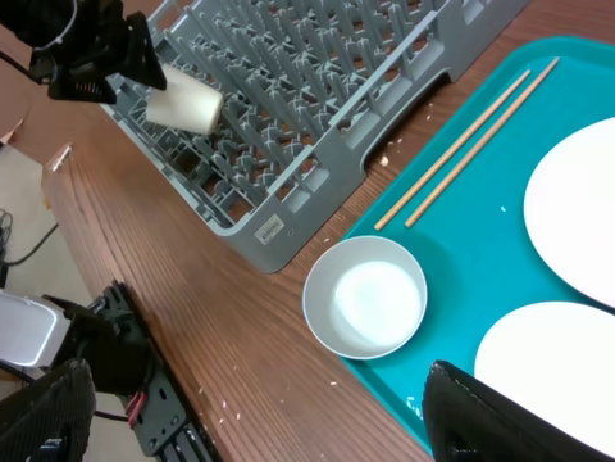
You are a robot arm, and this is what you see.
Input: How big is the gap between the gripper tips and the teal tray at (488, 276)? Report lengths in cm. A rough figure will do. Don't use digits.
Output: Thirty-seven centimetres.
Input: Tell me the gap between the fingertips and the large white plate at (597, 194). Report lengths in cm. A rough figure will do. Don't use digits.
Output: Forty-two centimetres.
